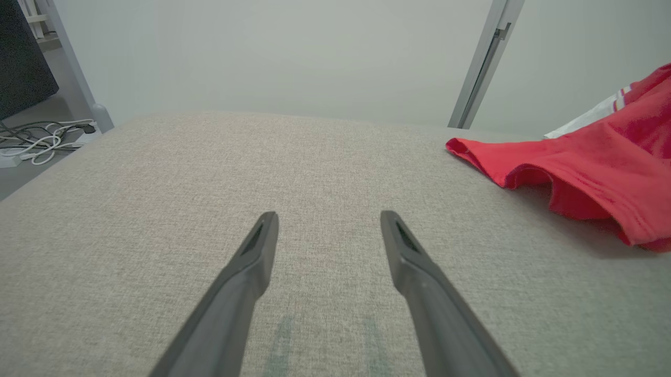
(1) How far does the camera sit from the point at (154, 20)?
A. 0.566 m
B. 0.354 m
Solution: A.
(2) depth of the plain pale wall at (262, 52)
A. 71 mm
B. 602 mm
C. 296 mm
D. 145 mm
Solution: B.
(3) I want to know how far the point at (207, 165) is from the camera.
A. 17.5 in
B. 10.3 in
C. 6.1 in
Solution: B.
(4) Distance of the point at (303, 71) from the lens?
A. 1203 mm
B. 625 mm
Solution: B.
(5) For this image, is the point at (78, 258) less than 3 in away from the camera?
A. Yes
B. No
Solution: B.
